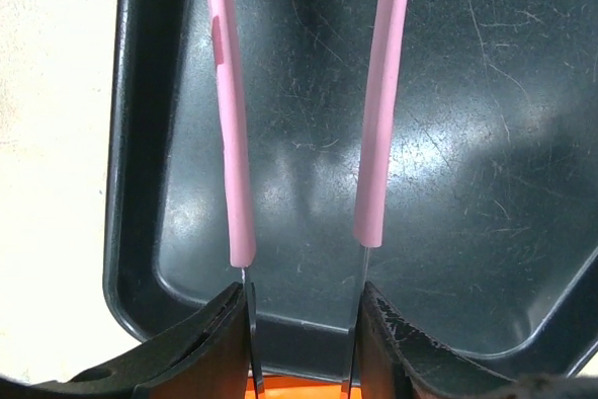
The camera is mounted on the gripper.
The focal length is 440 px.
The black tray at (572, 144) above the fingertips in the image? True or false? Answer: True
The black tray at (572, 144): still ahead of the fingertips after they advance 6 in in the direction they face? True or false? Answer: False
